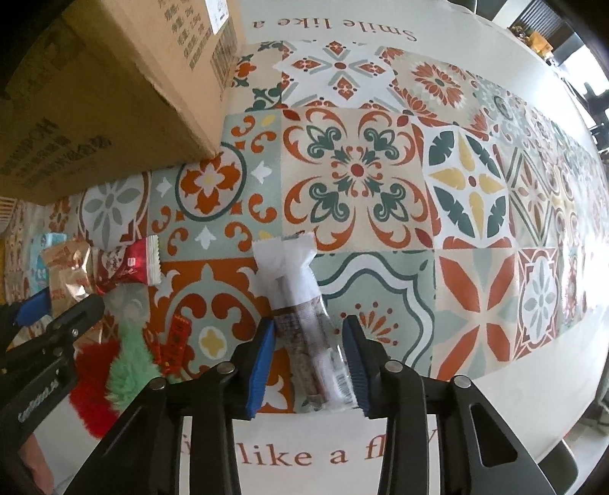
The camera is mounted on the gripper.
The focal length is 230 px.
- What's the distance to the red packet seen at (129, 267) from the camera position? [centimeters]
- 10.9cm
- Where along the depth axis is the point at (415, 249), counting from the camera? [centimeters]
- 13.2cm
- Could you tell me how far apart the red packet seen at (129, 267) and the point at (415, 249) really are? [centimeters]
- 17.1cm
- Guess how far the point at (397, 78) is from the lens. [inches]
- 5.4in
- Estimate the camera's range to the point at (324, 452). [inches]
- 5.0in
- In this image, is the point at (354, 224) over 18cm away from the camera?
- no
